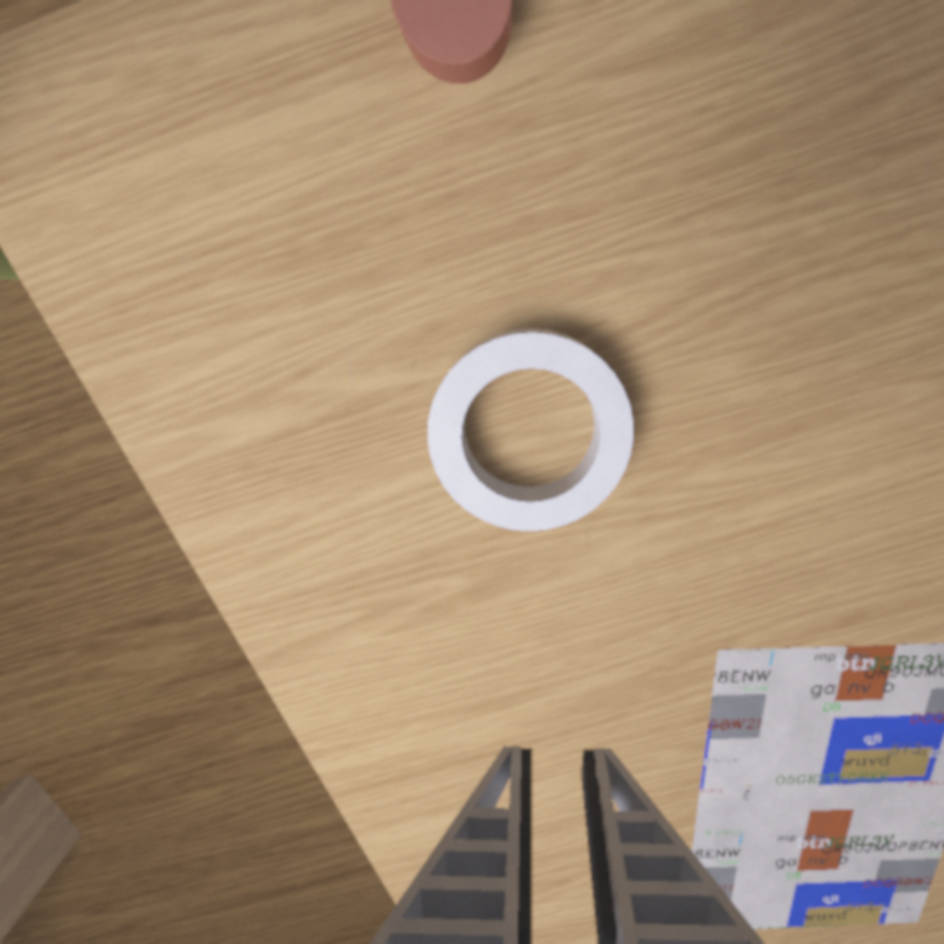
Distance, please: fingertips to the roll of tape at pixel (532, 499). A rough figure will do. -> About 0.21 m.
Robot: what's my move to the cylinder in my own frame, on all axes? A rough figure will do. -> Left by 0.04 m / up by 0.18 m / forward by 0.20 m.
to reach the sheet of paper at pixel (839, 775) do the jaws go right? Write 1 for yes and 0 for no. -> 1
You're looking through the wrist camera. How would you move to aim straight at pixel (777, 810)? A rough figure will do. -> Right by 0.19 m / down by 0.31 m.
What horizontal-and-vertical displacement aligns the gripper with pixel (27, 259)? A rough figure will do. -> Left by 0.26 m / up by 0.10 m.
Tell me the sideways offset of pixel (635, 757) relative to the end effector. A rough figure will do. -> Right by 0.07 m.
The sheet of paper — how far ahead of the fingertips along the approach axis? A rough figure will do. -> About 0.24 m.
